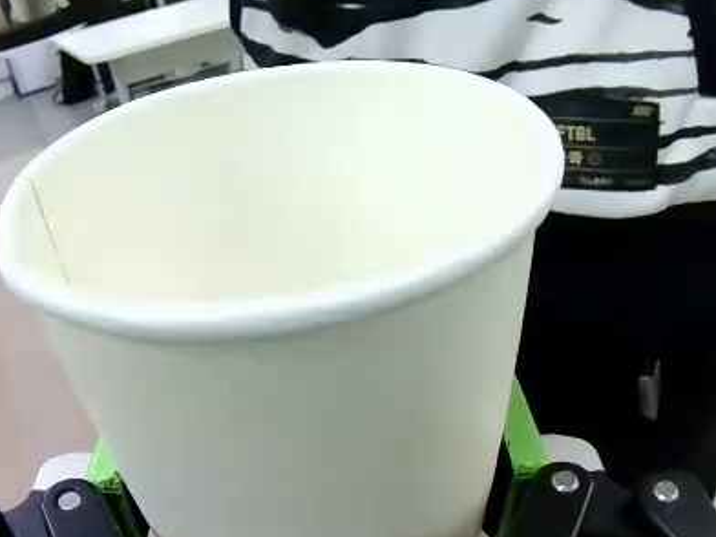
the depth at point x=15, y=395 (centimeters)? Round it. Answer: 37
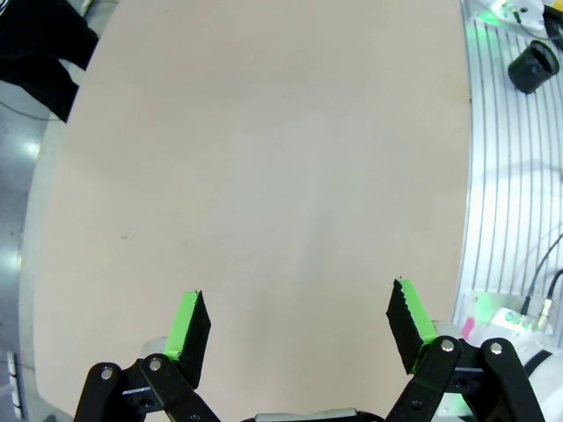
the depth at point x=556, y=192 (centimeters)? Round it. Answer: 48
